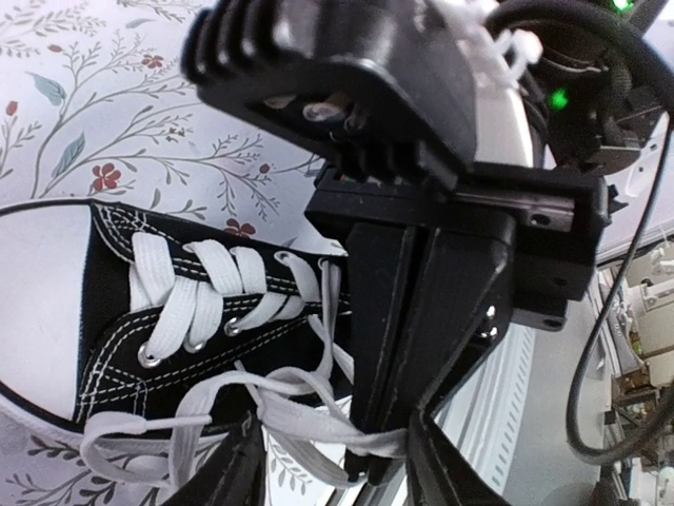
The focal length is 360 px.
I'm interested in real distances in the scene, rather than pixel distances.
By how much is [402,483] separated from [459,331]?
15.8 cm

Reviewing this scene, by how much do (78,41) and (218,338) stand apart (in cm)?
19.0

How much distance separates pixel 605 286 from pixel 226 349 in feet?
2.721

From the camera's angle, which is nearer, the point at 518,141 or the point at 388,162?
the point at 388,162

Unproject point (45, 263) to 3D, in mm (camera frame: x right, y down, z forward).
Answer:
(-85, 4, 83)

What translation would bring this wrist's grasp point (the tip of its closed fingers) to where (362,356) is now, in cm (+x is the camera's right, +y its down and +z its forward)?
(0.8, -2.1, 0.5)

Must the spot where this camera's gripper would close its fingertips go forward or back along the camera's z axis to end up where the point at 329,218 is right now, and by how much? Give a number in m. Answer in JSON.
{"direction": "forward", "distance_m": 0.027}

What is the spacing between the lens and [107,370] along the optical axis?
0.292 feet

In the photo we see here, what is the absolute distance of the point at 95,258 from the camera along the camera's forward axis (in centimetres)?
9.3

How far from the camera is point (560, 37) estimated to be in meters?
0.092

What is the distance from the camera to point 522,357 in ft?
1.072

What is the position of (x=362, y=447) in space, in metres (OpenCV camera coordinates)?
(0.008, 0.056, 0.091)

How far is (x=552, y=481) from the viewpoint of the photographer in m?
0.298

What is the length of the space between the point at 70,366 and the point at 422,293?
104 mm

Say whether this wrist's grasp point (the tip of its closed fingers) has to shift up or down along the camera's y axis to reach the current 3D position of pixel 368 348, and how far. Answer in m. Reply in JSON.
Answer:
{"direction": "up", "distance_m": 0.024}

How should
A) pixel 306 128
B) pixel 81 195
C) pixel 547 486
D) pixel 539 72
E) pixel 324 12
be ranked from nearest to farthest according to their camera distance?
1. pixel 324 12
2. pixel 306 128
3. pixel 539 72
4. pixel 81 195
5. pixel 547 486

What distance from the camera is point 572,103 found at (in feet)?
0.474

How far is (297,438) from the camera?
9.3cm

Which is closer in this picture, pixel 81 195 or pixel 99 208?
pixel 99 208

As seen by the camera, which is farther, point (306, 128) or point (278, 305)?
point (278, 305)

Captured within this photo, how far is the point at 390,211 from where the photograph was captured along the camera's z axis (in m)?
0.105

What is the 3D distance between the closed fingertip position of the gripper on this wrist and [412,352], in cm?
3.2

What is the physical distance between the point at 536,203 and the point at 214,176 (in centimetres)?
15.4

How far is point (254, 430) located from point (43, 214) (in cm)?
9.4

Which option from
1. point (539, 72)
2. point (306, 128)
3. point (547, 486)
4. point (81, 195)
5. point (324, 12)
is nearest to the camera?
point (324, 12)

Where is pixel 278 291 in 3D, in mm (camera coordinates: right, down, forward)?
(-19, 15, 123)

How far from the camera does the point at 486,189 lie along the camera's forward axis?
0.328 feet
